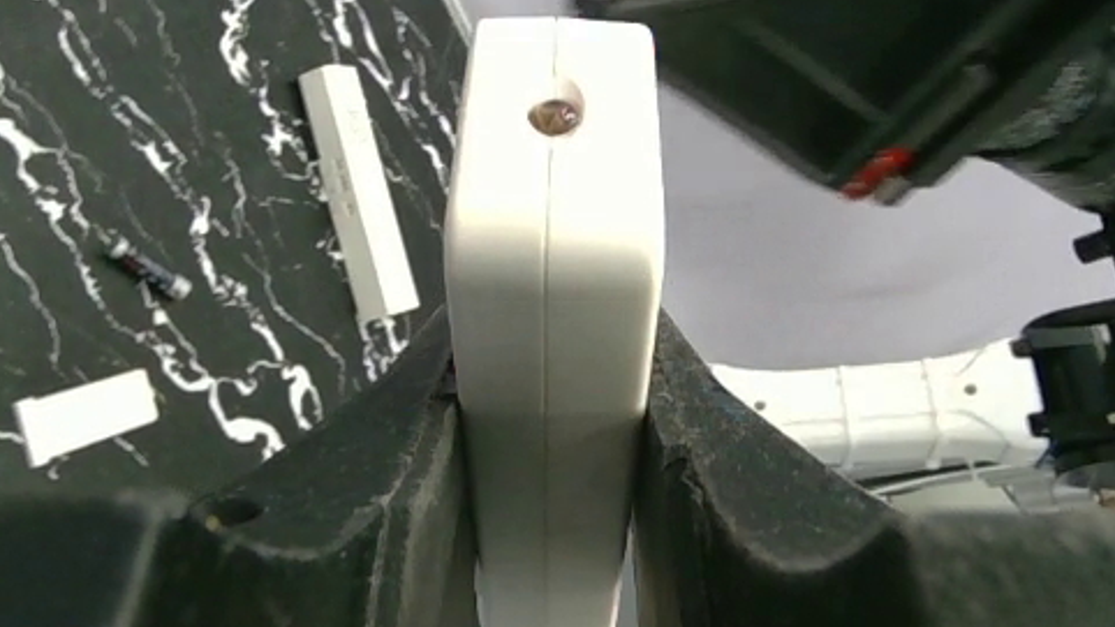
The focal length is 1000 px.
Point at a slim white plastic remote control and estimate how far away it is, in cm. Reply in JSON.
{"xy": [549, 214], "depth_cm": 8.7}
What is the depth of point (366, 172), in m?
0.591
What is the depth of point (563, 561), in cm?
11.6
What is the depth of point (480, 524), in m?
0.111
